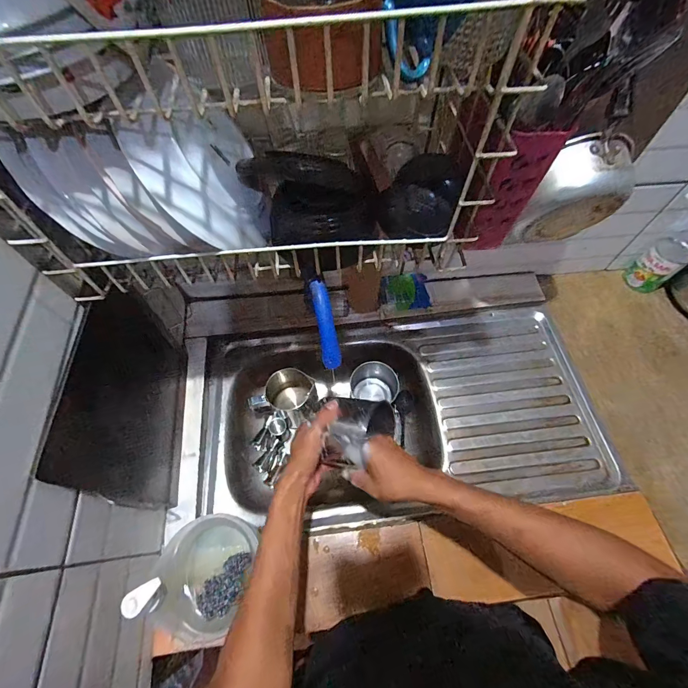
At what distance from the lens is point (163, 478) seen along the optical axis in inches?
22.37

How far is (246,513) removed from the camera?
0.592 meters

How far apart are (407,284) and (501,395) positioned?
11.82 inches

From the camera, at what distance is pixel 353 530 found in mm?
555

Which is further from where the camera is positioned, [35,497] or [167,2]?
[35,497]

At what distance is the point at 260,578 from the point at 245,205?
417 millimetres

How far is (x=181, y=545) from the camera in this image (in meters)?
0.475

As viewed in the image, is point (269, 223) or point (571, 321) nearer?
point (269, 223)

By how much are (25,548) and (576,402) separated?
841 millimetres

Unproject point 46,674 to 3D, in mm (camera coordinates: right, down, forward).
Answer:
(-275, 305, 311)

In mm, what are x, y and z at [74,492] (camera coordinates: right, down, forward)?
(-296, 163, 370)

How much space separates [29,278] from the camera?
1.143 feet

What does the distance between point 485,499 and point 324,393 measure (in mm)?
476

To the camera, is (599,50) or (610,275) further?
(610,275)

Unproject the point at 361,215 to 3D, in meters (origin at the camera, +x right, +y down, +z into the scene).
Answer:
(0.022, -0.161, 0.420)

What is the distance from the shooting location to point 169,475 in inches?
22.85

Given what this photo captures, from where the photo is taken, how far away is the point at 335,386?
0.842m

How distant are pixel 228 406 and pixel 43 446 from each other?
1.174 ft

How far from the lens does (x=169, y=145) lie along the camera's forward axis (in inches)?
12.41

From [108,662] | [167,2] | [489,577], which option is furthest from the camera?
[489,577]

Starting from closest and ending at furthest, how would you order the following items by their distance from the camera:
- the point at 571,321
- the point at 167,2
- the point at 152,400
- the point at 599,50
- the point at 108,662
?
1. the point at 167,2
2. the point at 599,50
3. the point at 108,662
4. the point at 152,400
5. the point at 571,321

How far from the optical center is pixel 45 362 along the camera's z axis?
348mm

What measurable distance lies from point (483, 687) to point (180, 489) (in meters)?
0.518
